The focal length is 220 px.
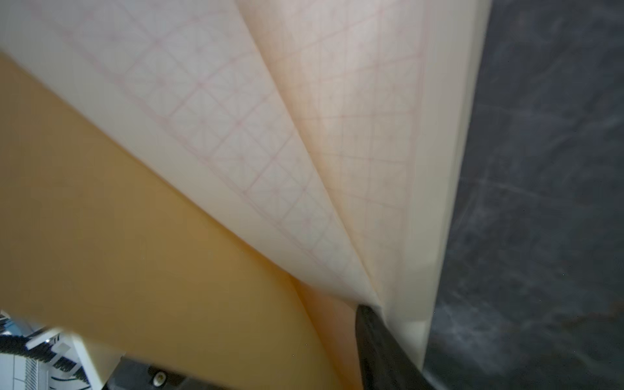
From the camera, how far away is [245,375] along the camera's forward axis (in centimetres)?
6.9

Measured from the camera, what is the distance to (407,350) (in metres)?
0.082

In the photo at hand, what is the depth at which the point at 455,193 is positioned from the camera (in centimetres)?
6.6

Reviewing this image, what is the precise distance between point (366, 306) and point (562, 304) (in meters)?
0.054

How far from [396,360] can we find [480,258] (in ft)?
0.119

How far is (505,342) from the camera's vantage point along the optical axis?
6.1 cm

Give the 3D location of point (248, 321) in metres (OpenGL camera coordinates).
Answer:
(-0.020, -0.042, -0.078)

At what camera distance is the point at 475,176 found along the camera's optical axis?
0.199 feet

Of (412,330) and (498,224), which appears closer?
(498,224)

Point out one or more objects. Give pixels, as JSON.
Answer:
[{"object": "cover", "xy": [118, 219]}]

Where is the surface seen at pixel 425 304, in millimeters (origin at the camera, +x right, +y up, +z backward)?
(43, -36, -77)

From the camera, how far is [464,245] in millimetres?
66

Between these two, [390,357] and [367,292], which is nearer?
[390,357]

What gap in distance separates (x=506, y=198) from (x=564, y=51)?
0.031 metres

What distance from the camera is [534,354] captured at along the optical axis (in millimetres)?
56

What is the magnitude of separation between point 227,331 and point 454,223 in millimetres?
79

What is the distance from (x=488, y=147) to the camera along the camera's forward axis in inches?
2.26
